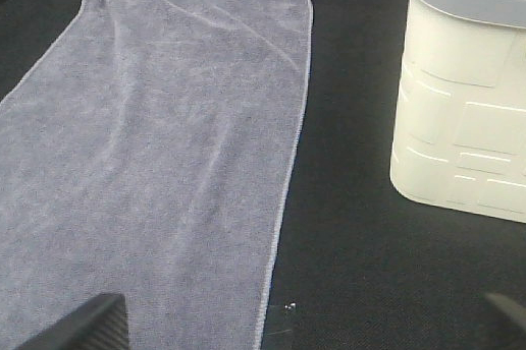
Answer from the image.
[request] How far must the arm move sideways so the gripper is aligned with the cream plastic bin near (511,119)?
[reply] 13.1 centimeters right
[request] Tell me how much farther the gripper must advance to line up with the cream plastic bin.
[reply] 20.2 centimeters
